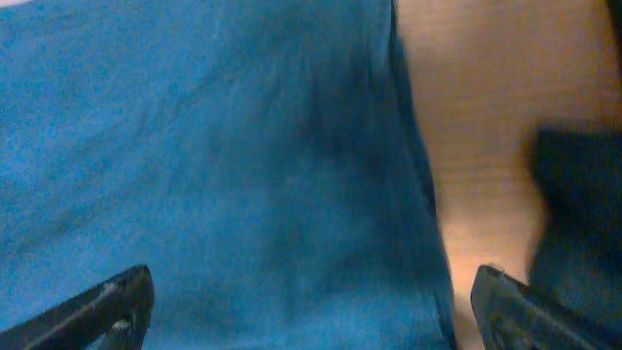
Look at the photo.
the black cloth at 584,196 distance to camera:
133 mm
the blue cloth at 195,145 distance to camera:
186 mm
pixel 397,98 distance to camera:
167 mm
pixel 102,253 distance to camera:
195 mm
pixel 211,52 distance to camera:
186 mm
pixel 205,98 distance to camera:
186 mm
